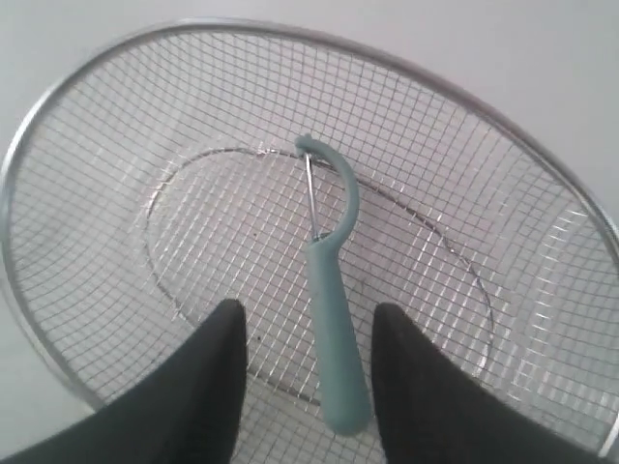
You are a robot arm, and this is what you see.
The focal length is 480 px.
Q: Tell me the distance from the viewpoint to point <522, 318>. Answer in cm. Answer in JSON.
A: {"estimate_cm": 26.0}
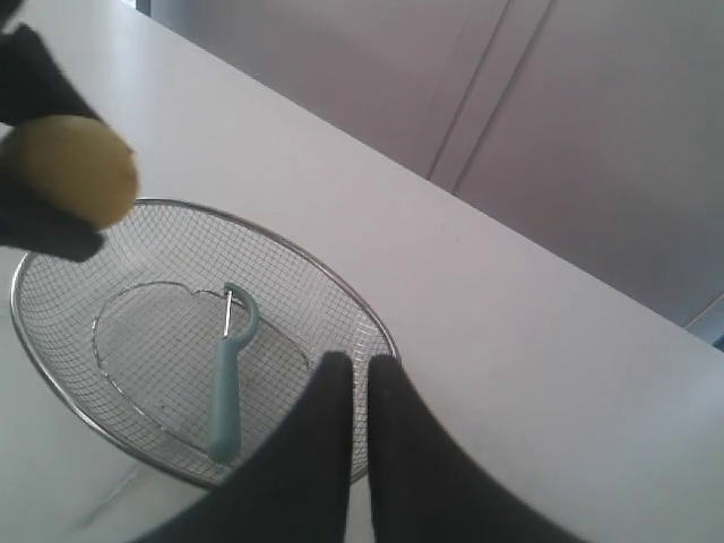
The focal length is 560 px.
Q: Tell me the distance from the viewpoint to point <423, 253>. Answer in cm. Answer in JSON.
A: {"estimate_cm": 63.5}
